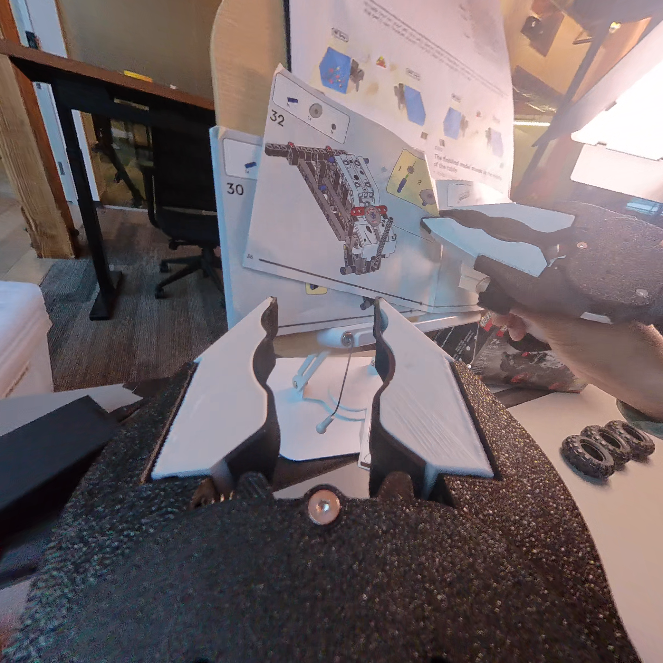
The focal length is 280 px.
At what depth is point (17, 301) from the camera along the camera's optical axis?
779mm

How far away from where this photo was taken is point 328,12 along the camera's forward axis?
0.609 feet

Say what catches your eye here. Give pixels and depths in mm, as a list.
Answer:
- office chair (183,215): 1655 mm
- open instruction booklet (323,215): 199 mm
- white stand (337,337): 214 mm

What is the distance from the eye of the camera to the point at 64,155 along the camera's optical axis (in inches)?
96.68

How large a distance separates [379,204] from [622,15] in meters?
2.318

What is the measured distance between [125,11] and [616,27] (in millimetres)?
4047

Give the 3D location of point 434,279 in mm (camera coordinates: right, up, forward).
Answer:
(101, 50, 272)

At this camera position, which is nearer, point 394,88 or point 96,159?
point 394,88

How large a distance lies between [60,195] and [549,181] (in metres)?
2.484

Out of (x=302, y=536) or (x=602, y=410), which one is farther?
(x=602, y=410)

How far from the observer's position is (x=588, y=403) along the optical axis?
50.2 cm

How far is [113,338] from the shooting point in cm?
134.9

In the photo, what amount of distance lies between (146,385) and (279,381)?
16.1cm

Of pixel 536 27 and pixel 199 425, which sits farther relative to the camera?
pixel 536 27

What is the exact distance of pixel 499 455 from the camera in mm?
66

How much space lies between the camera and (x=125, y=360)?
1253 mm

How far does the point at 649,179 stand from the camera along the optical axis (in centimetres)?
45.0

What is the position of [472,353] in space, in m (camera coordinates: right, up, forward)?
(0.225, -0.035, 0.442)
